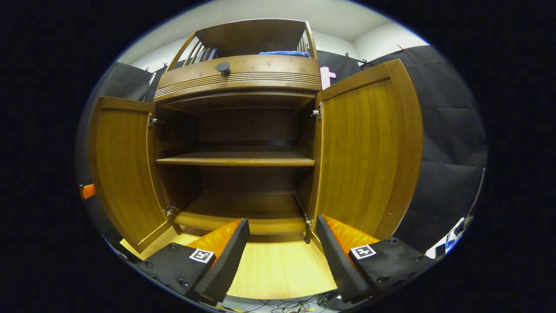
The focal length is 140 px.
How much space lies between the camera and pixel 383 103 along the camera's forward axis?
14.8 centimetres

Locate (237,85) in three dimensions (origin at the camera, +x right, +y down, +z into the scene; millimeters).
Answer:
(-111, -225, 311)

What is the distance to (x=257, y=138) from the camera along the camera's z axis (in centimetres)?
70.2

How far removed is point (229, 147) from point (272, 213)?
1.412ft

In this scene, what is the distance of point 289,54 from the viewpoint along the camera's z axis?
1.137 ft

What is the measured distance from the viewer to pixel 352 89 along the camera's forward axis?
21.3 centimetres

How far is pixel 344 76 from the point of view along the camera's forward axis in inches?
36.22

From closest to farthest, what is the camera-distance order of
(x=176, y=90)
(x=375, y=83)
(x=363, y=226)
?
(x=375, y=83)
(x=363, y=226)
(x=176, y=90)

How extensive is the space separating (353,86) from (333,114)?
0.10 m

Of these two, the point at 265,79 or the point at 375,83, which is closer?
the point at 375,83

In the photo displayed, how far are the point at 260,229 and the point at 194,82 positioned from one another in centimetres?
59.9

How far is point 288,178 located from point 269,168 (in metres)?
0.13

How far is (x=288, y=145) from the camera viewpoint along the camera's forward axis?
72.4 cm

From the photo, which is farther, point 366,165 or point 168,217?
point 168,217

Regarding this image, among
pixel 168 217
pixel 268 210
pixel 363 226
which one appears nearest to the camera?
pixel 363 226

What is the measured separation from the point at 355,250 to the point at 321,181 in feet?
1.05

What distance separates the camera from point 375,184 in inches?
7.05

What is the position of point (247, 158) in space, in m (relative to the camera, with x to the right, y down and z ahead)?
(-0.101, -0.007, 0.431)

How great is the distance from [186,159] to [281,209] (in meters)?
0.47

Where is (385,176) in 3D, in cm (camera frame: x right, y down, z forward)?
(15.7, 2.8, 16.1)

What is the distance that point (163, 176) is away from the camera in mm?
382

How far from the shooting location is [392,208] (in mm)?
136

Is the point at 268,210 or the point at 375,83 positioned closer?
the point at 375,83
